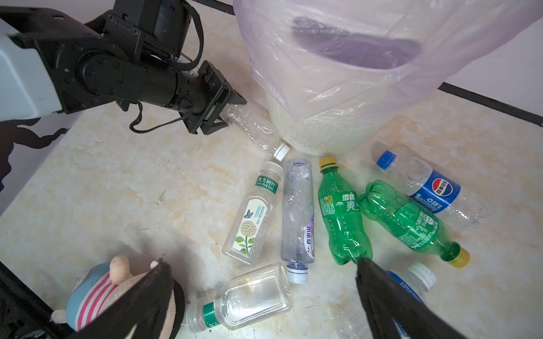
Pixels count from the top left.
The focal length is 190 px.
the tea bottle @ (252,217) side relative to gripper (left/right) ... left
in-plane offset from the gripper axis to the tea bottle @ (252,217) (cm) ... 1 left and 12 down
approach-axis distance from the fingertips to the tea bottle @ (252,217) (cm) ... 17
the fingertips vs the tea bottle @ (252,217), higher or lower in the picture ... lower
